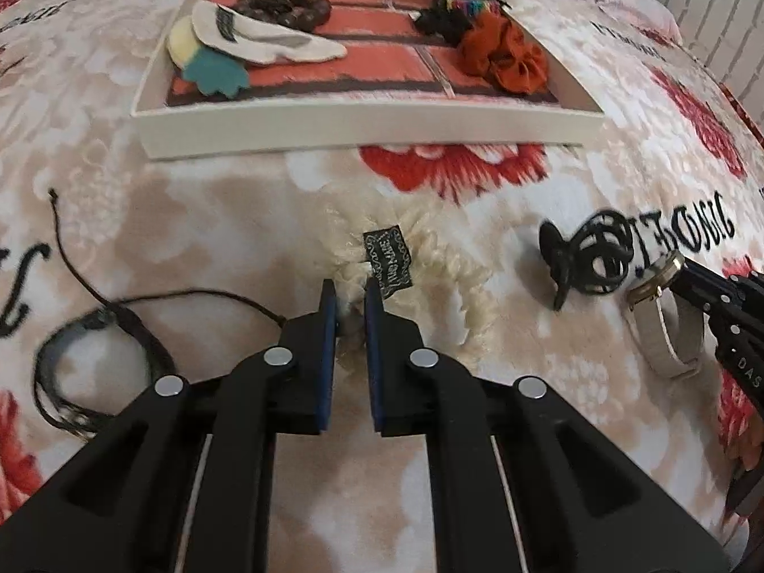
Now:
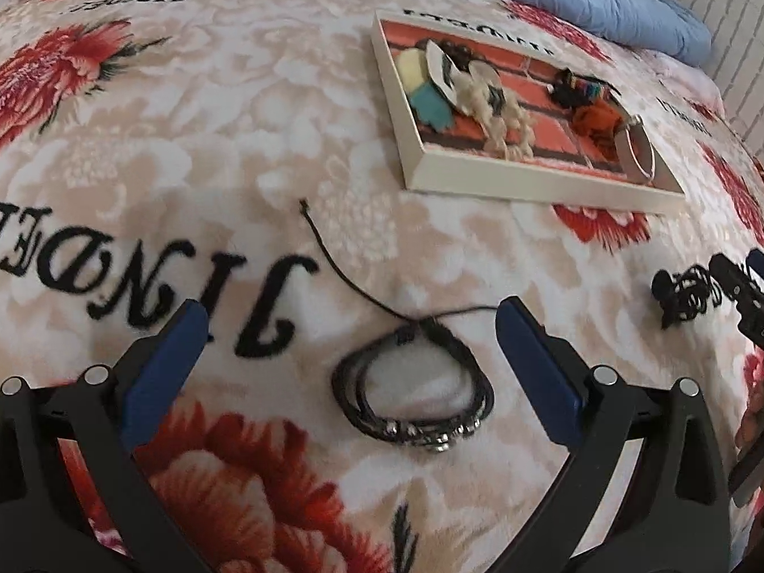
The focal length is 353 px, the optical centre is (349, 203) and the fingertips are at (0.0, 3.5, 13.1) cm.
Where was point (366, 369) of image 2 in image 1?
[58, 353]
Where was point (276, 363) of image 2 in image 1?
[11, 341]
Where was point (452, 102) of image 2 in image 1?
[235, 55]
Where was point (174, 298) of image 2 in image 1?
out of view
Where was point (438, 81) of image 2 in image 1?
[210, 36]
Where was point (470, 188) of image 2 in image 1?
[219, 145]
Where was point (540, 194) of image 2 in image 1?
[331, 136]
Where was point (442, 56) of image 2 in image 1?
[215, 9]
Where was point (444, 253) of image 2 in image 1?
[171, 226]
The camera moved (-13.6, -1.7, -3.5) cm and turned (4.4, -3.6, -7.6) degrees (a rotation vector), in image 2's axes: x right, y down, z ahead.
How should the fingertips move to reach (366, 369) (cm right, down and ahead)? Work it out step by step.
Match in image 1: (58, 353)
Lens distortion: too large to triangulate
Depth ~ 14.4 cm
Right of the camera ~ 0.7 cm
Down from the camera ~ 7.3 cm
Offset = (right, down, depth) - fingertips = (0.7, 7.3, 14.4) - (0.0, 3.5, 13.1) = (0.7, 3.8, 1.3) cm
Would closing now pinch that exact spot? no
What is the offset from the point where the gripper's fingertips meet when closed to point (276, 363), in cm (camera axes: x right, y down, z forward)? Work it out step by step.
Match in image 1: (11, 341)
Lens distortion: too large to triangulate
Depth ~ 14.1 cm
Right of the camera ~ -3.2 cm
Down from the camera ~ 7.0 cm
Offset = (right, down, depth) - fingertips = (-3.2, 7.0, 14.1) - (0.0, 3.5, 13.1) = (-3.2, 3.5, 1.0) cm
Would closing now pinch that exact spot? no
